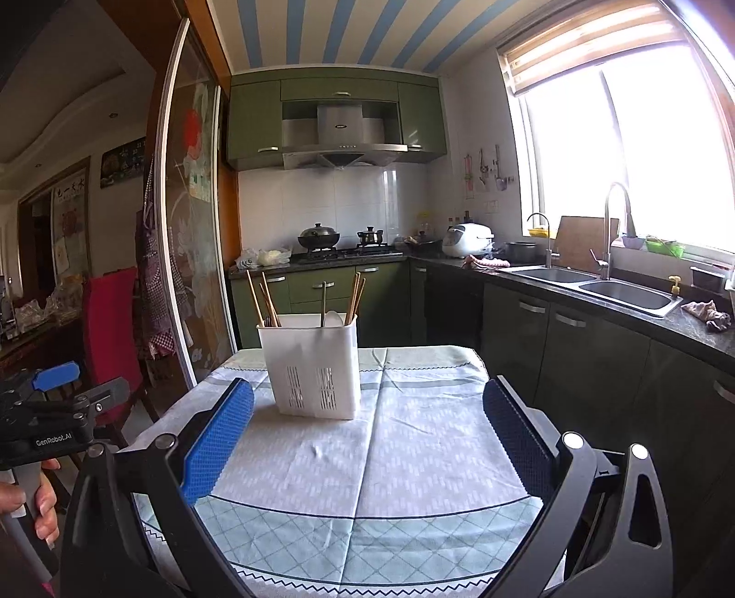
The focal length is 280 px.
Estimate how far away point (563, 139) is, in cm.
114.3
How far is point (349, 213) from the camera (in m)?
2.393
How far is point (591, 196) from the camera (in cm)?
108.0
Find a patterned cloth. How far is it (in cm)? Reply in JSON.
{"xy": [404, 499], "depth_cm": 26.3}
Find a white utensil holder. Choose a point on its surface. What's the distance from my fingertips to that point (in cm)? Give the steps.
Where the fingertips would meet: pixel (367, 382), depth ≈ 12.9 cm
White utensil holder: pixel (312, 366), depth ≈ 39.8 cm
Forward = object depth − fingertip depth = 39.8 − 12.9 = 26.9 cm
Right of the fingertips ≈ -7.7 cm
Down from the fingertips ≈ 5.3 cm
Total distance = √(forward² + right² + down²) = √(26.9² + (-7.7)² + 5.3²) = 28.5 cm
